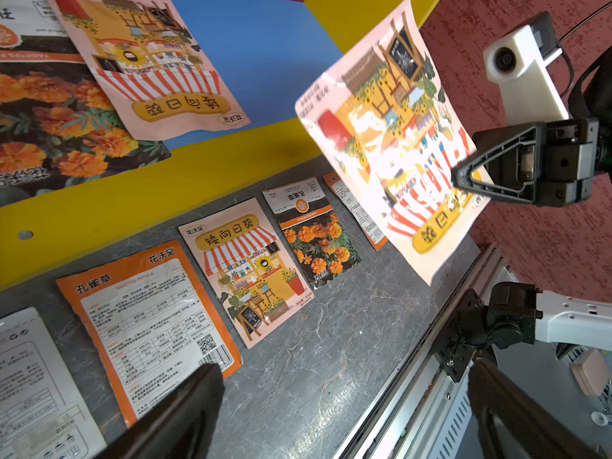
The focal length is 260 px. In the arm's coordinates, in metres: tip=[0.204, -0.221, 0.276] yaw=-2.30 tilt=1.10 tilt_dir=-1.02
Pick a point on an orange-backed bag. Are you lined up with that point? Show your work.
Orange-backed bag: at (142, 305)
Where the gripper would land if it went straight down: (227, 391)
Error right in the picture ≈ -0.107 m
Error up in the picture ≈ 0.075 m
Picture right, in the arm's axes = (cos(yaw), sin(yaw)) = (cos(-2.30), sin(-2.30)) = (-0.666, -0.746)
Picture up, in the arm's axes = (-sin(yaw), cos(yaw)) = (0.746, -0.666)
Move = error right × picture right + error up × picture up = -0.107 × (-0.666, -0.746) + 0.075 × (0.746, -0.666) = (0.127, 0.030) m
New position = tip + move = (0.204, -0.221) + (0.127, 0.030) = (0.331, -0.191) m
Distance to move = √(0.127² + 0.030²) = 0.130 m
Lined up (within 0.02 m)? 0.130 ≥ 0.02, so no
